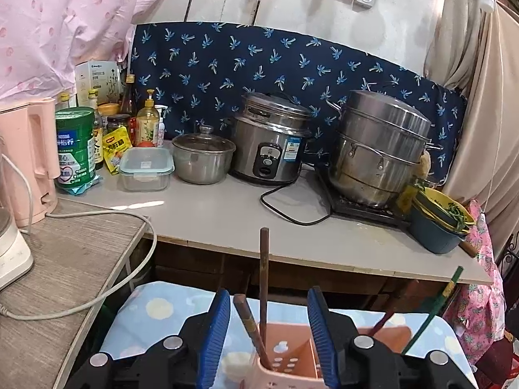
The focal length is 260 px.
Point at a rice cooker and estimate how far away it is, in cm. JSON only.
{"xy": [270, 133], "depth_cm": 69.0}
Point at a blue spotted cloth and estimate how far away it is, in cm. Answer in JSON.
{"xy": [200, 67], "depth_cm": 82.0}
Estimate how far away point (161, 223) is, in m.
0.518
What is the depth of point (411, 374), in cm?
6.3
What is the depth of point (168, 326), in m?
0.357
